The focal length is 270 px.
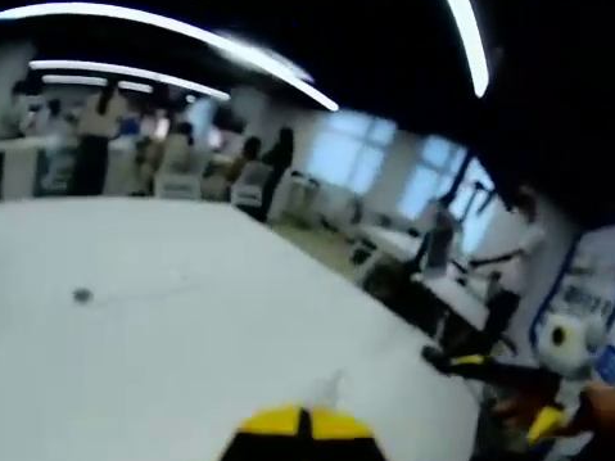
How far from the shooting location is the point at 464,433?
317 millimetres

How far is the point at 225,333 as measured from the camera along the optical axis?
0.389 metres

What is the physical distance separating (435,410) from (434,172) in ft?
13.953

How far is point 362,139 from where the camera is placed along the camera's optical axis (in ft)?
15.351

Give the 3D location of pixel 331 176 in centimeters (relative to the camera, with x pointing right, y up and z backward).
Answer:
(44.7, 100.7, -492.9)

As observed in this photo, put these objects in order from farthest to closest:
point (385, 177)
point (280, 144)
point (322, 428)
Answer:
1. point (385, 177)
2. point (280, 144)
3. point (322, 428)

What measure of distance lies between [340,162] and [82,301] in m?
4.858

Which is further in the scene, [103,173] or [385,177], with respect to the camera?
[385,177]

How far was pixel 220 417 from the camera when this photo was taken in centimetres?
24.0

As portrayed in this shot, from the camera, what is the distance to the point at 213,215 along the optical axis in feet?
3.145

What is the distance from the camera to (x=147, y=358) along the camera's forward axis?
0.898 ft

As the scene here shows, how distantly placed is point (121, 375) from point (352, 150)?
4.938 m

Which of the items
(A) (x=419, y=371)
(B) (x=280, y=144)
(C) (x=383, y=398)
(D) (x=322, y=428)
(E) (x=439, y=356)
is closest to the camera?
(D) (x=322, y=428)

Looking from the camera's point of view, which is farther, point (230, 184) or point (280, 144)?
point (280, 144)

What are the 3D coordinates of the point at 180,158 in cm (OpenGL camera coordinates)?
(-117.4, 71.8, -227.8)

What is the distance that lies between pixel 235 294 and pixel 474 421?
557 millimetres

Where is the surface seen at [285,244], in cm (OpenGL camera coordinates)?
(-7.6, -4.9, -93.4)

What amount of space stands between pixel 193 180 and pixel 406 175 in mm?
3292

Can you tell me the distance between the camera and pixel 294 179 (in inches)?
166.17

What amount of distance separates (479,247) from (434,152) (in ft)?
5.534

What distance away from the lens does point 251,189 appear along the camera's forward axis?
3.012m

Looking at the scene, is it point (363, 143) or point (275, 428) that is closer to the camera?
point (275, 428)

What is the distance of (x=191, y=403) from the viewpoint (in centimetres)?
24.2
